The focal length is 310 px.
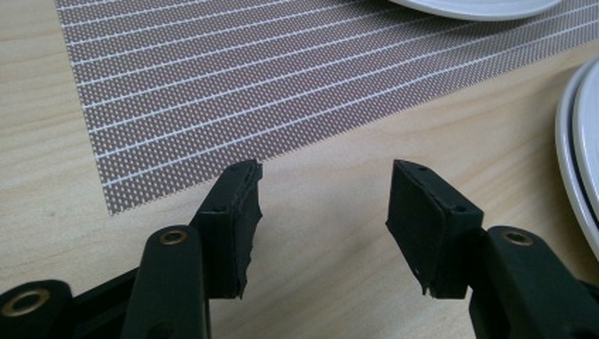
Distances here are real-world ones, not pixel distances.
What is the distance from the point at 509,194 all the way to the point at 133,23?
0.197 metres

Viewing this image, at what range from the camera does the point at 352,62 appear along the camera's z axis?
15.9 cm

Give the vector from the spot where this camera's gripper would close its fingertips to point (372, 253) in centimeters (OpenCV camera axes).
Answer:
(1.8, 2.4, 0.3)

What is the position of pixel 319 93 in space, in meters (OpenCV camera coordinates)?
(0.010, -0.036, 0.147)

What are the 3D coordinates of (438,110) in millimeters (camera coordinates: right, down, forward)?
(69, -29, 152)

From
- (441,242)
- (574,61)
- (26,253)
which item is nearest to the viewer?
(441,242)

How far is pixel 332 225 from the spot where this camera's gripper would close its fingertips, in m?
0.016

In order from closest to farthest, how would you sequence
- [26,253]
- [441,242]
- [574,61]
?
[441,242] < [26,253] < [574,61]

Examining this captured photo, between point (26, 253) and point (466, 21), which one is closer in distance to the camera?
point (26, 253)

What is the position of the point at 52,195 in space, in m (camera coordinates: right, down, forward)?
(-0.091, 0.010, 0.112)

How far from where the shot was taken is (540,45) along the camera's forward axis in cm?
18.4

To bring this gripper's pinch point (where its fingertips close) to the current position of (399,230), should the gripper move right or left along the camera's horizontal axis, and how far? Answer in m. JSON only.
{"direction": "right", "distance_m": 0.020}

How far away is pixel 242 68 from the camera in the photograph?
5.83 inches

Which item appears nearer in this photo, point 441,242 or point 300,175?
point 441,242

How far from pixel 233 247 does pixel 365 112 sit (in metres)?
0.098

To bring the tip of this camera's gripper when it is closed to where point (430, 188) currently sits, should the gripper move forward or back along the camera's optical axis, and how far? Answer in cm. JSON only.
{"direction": "back", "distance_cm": 3.4}

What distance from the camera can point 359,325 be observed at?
4.15 inches

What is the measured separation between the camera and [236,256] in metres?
0.073

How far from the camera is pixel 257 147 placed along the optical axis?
13.1 centimetres

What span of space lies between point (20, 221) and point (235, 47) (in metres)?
0.113

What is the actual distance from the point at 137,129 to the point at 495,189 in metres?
0.157

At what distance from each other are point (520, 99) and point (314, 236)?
0.136 meters

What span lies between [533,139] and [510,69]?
46mm

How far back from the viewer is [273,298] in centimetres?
10.6

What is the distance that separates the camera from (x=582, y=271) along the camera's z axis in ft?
0.405

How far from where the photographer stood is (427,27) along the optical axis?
0.179 meters
